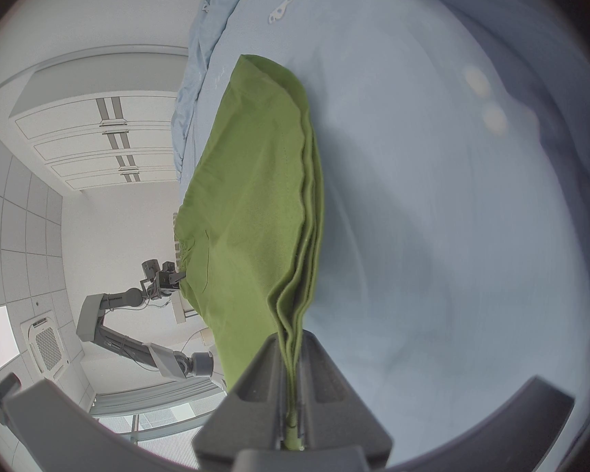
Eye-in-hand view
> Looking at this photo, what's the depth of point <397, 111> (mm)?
Around 70 millimeters.
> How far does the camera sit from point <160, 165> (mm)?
1696 millimeters, roughly.
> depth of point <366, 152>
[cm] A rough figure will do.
That's 9 centimeters.
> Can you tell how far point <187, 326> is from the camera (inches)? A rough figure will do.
114 inches.
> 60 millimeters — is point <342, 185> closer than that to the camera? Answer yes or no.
No.
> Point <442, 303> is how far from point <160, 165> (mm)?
That's roughly 2483 millimeters.
